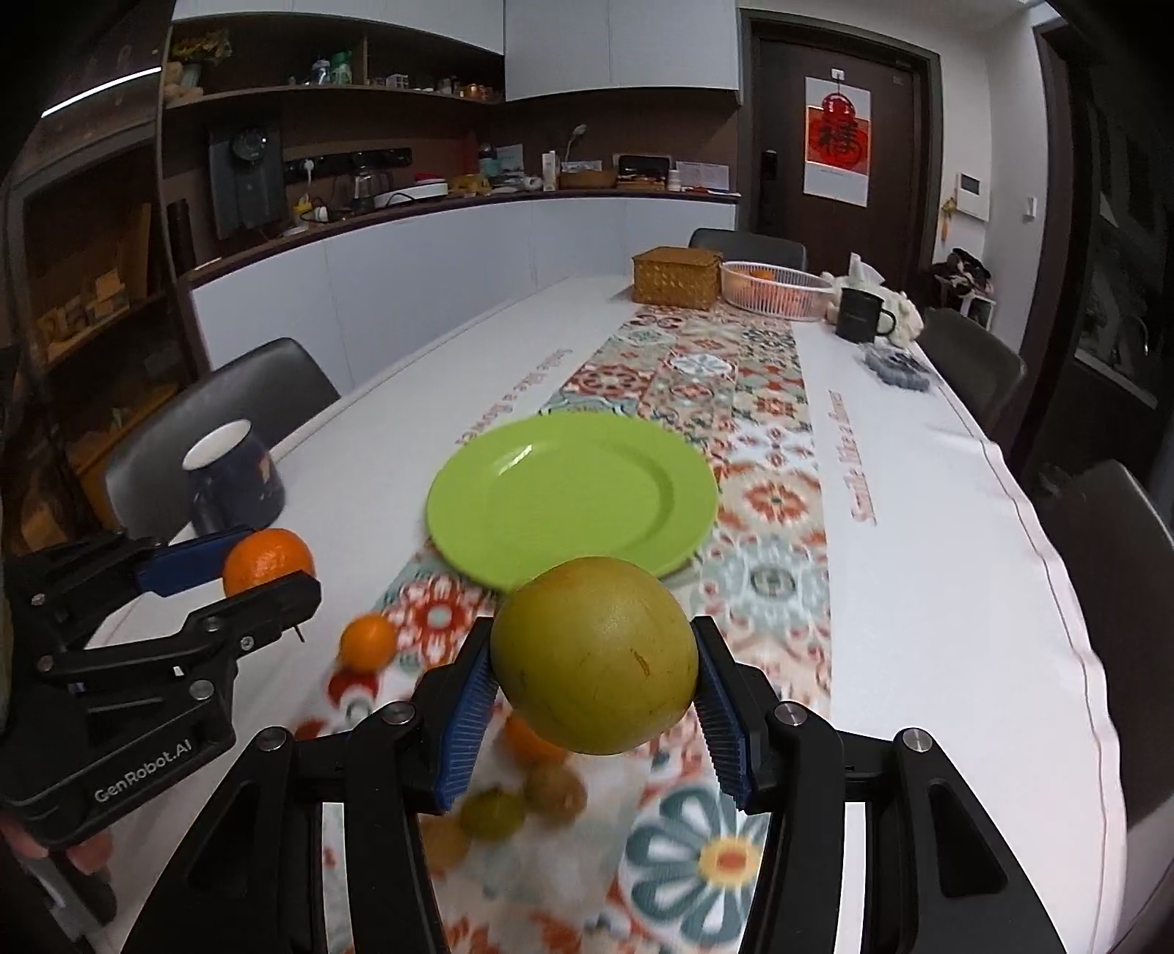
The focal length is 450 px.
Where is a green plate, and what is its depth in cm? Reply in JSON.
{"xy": [544, 492], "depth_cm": 35.7}
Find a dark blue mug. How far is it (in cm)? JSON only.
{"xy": [234, 481], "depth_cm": 29.1}
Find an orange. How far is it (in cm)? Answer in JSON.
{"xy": [266, 555], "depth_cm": 12.8}
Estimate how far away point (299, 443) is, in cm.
45.3
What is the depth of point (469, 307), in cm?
149.4
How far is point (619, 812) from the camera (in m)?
0.177
